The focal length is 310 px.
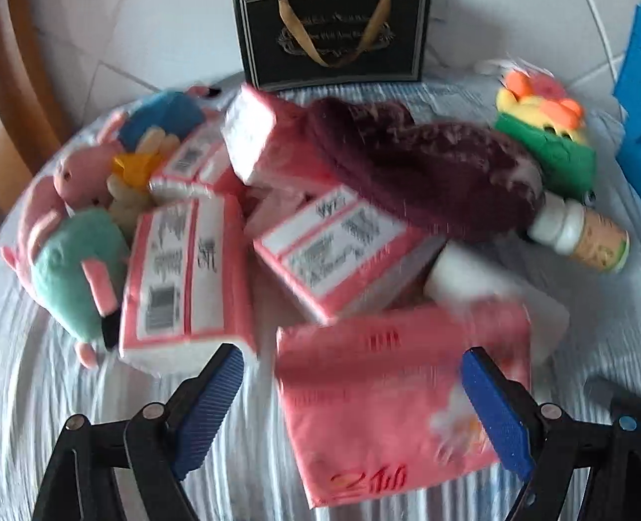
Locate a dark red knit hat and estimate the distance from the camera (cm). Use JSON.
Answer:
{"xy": [430, 172], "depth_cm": 16.5}

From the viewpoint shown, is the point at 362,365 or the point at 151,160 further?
the point at 151,160

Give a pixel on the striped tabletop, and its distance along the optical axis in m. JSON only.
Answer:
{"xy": [261, 486], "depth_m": 0.148}

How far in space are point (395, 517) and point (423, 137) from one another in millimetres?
250

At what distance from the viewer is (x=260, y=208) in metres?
0.235

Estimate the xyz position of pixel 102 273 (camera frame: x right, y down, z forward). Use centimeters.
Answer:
(-15.6, 0.9, 17.7)

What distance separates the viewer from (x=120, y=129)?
237 mm

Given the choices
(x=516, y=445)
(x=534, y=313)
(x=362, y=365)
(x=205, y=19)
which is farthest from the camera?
(x=205, y=19)

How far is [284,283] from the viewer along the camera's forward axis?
0.581 ft

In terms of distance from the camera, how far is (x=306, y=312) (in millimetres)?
189

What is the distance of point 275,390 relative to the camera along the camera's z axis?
0.184 meters

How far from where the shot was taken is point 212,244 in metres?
0.190

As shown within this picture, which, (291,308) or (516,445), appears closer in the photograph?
(516,445)

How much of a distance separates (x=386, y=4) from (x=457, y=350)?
43.1cm

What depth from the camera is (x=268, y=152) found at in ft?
0.646

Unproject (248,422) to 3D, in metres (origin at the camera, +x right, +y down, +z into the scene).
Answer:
(-0.048, 0.102, 0.172)

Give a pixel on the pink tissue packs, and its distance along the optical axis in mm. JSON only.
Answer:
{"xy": [186, 271], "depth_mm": 179}

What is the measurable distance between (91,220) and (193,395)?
0.200 m

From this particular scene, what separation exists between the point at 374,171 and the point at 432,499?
19.7 cm

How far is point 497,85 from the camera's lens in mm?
435
